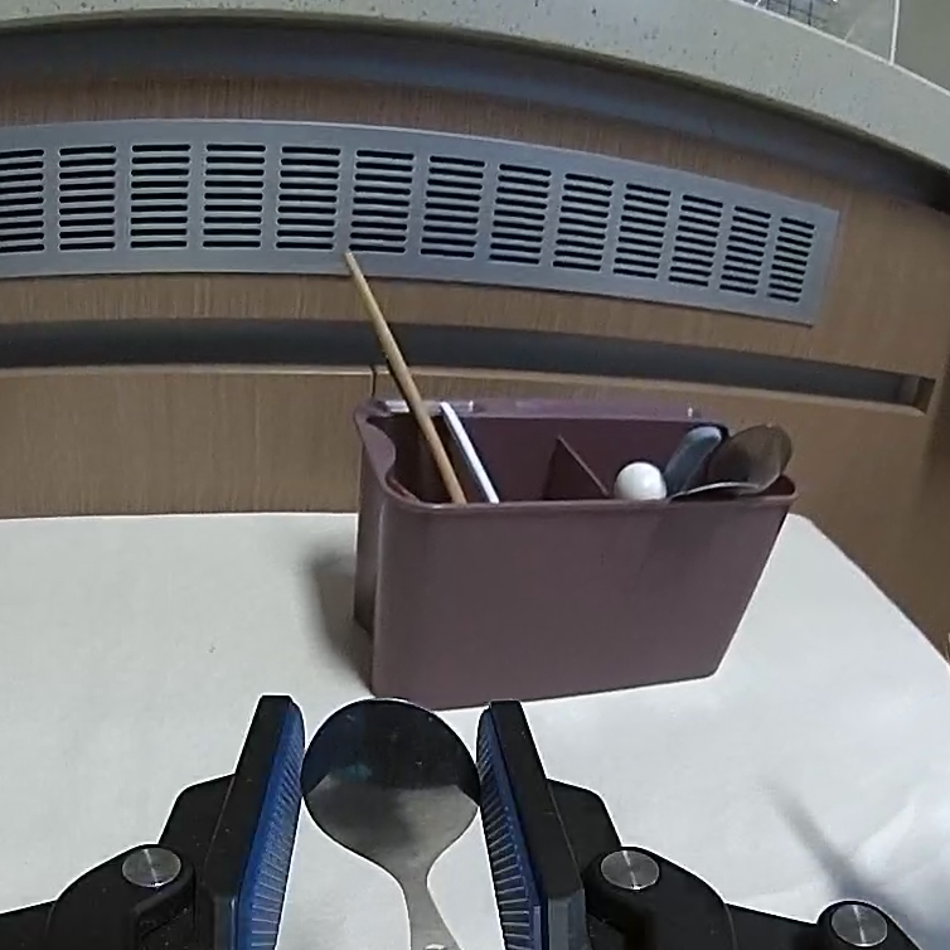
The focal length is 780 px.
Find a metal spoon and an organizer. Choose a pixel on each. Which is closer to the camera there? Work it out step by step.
Metal spoon: pixel (387, 800), depth ~ 12.3 cm
Organizer: pixel (561, 586), depth ~ 30.1 cm
Depths: 12.3 < 30.1
Closer: metal spoon
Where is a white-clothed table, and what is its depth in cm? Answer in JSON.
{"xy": [82, 624], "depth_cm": 35.0}
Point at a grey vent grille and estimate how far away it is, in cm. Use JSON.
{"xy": [334, 221], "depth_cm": 37.5}
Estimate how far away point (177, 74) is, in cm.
32.5
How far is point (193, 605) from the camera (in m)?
0.37
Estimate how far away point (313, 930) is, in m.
0.23
